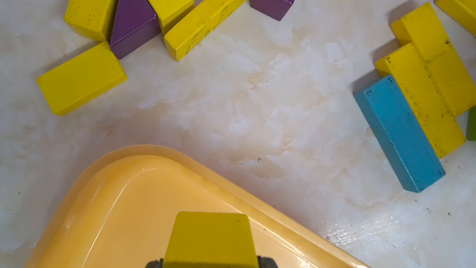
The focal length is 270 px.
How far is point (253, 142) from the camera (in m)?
0.226
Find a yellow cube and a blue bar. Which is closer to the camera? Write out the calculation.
Yellow cube: pixel (211, 261), depth ≈ 8.2 cm
Blue bar: pixel (387, 111), depth ≈ 22.1 cm
Compare the depths: 8.2 < 22.1
Closer to the camera: yellow cube
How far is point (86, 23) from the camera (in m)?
0.194
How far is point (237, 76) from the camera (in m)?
0.229
